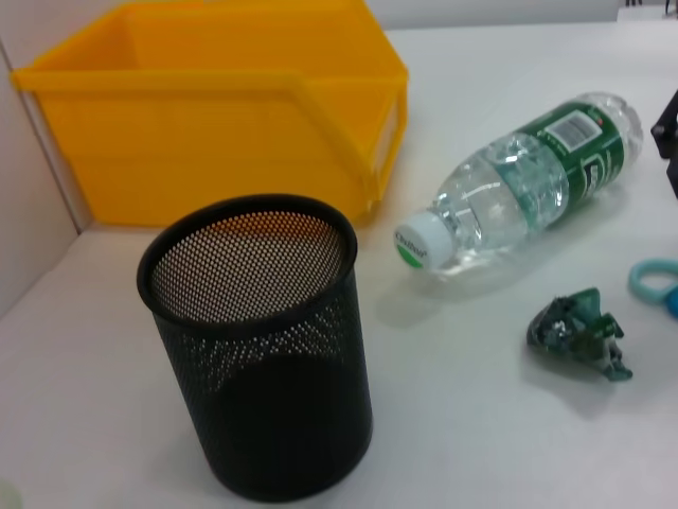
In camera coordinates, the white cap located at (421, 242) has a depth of 33.8 centimeters.
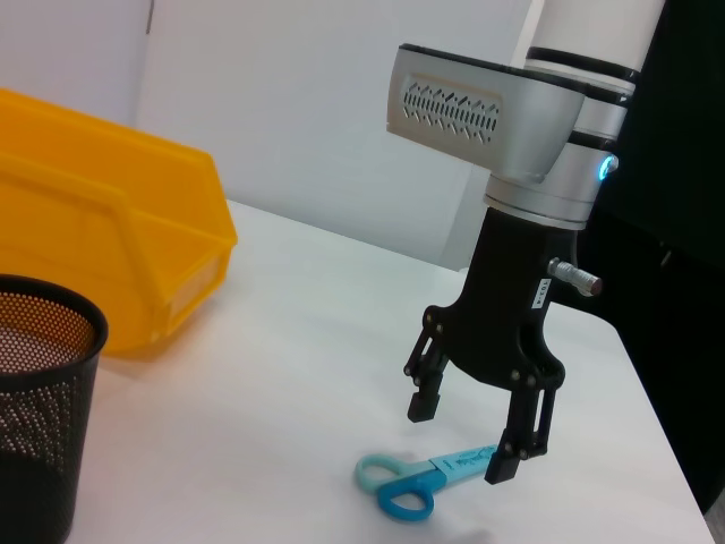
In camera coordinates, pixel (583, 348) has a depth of 68.3 centimeters.
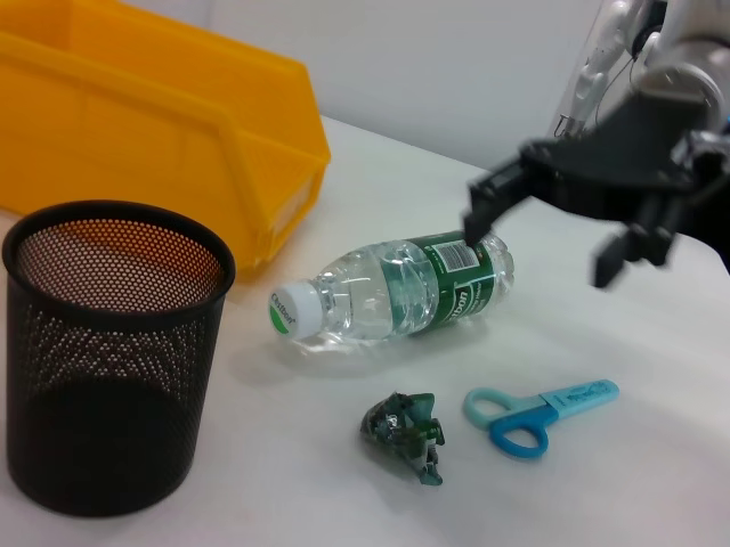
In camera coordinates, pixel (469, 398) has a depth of 40.1 centimeters.
